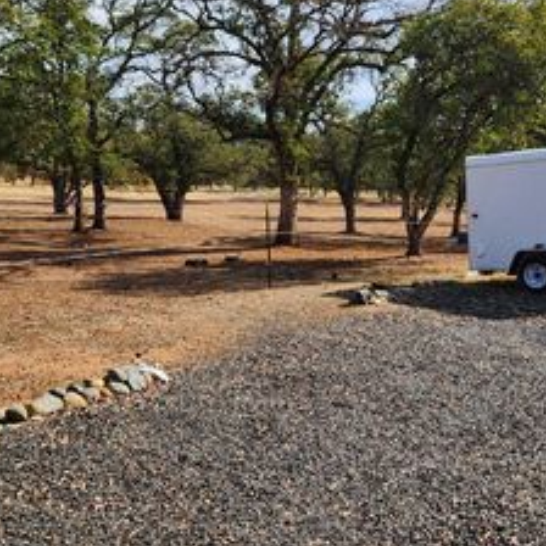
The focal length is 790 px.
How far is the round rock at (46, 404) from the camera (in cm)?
648.0
